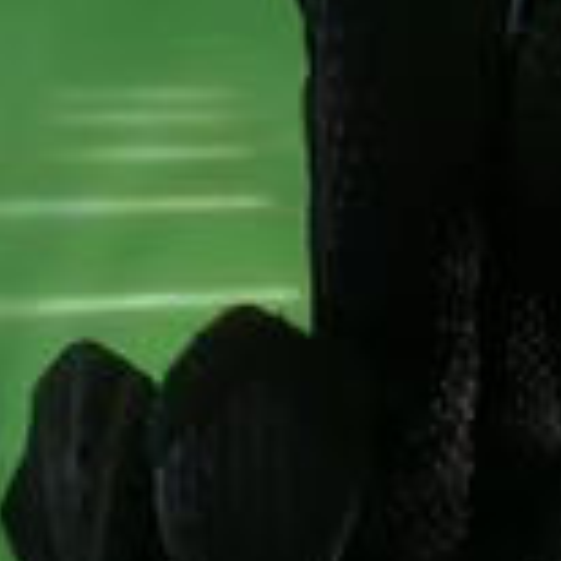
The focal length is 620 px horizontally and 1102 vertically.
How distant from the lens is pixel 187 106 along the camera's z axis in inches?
47.22

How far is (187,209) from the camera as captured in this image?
4.022ft

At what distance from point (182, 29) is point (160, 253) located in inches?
9.60

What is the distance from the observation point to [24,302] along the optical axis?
47.69 inches

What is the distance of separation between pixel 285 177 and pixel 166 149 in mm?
233

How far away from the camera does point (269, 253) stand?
1243 mm

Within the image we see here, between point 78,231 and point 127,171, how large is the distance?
0.376ft

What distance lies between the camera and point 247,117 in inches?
47.63

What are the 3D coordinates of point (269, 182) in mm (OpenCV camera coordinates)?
(-20, -106, 1227)

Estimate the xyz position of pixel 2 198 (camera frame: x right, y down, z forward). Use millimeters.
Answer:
(-515, -83, 1174)

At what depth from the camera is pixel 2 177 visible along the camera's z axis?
1.167m

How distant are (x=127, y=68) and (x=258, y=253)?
1.027ft

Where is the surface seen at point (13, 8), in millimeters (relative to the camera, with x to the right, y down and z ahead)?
(-469, -267, 1127)

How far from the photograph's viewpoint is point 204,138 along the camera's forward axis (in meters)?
1.210

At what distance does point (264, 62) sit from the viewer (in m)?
1.200

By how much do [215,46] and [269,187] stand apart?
18.1 cm

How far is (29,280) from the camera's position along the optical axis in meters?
1.207
